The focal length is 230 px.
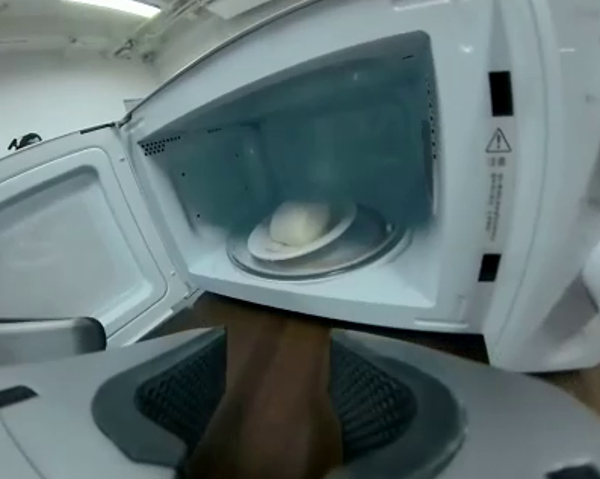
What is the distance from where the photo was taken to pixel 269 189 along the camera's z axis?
461mm

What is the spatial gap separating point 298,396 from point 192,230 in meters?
0.242

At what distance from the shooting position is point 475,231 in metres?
0.123

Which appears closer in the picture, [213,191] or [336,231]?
[336,231]

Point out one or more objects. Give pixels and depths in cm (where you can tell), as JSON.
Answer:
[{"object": "dish", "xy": [328, 234], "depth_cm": 25.9}, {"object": "microwave", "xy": [570, 142]}]

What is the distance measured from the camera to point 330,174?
428 millimetres

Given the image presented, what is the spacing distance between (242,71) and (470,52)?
13.5 centimetres

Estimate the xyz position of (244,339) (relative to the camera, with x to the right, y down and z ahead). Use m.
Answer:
(-0.060, 0.110, 0.236)

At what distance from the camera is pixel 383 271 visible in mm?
216

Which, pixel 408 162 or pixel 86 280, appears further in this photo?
pixel 408 162

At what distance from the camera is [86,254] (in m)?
0.193

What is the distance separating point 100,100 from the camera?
2.327 m

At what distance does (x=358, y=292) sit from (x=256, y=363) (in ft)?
0.389

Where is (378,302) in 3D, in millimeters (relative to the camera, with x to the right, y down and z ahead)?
(64, 52, 182)

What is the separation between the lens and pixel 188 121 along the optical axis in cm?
18.3

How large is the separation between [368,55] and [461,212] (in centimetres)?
10.7

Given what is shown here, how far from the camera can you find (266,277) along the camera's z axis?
242 millimetres

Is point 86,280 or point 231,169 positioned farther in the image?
point 231,169
